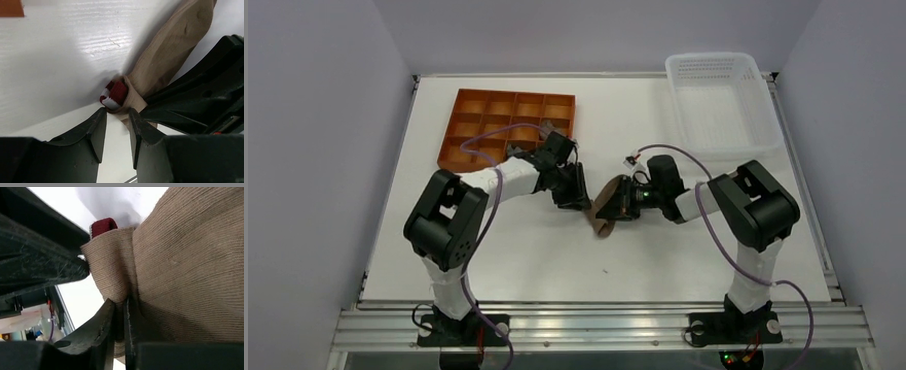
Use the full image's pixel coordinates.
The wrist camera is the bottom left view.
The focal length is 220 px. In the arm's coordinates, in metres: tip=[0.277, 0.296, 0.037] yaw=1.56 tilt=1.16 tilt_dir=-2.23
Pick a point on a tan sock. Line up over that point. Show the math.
Tan sock: pixel (218, 248)
Going straight down, the gripper lands at: (131, 298)
Error right in the image ≈ 0.068 m
Error up in the image ≈ 0.045 m
Image right, in the arm's axes = (cos(yaw), sin(yaw)) = (cos(1.56), sin(1.56)) = (0.011, 1.000)
Image up, in the arm's axes = (-sin(yaw), cos(yaw)) = (-1.000, 0.011)
Move = error right × image right + error up × image up = 0.068 × (0.011, 1.000) + 0.045 × (-1.000, 0.011) = (-0.044, 0.068) m
Target = tip + move = (0.277, 0.296) + (-0.044, 0.068) = (0.233, 0.364) m
Distance to move = √((-0.044)² + 0.068²) = 0.081 m
Lined up before the move (within 0.02 m)? 0.081 ≥ 0.02, so no
